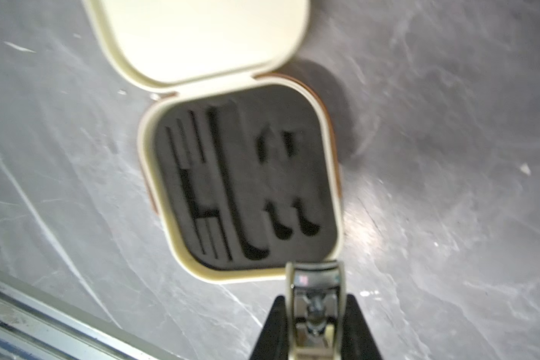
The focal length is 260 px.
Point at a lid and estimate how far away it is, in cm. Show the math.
Position in the image: (198, 11)
Edges: (89, 16), (307, 16)
Size in the image = 307 - 89 = 218 px
Real size ≈ 12.2 cm
Depth = focal length * real size / size in the image = 260 * 12.2 / 218 = 14.6 cm
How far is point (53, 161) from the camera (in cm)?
17.2
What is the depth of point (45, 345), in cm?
22.1
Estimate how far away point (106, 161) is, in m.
0.167
